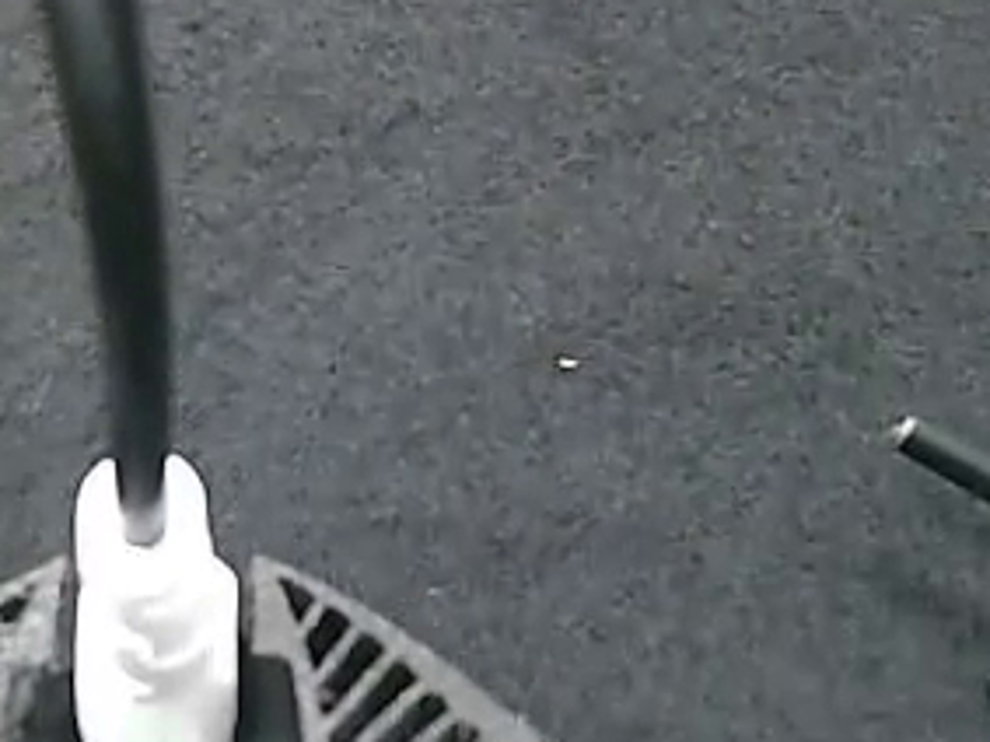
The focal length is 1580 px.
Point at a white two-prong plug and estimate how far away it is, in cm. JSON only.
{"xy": [145, 712], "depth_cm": 12.0}
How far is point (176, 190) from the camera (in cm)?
19.8
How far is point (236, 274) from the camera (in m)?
0.191
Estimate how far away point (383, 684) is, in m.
0.114
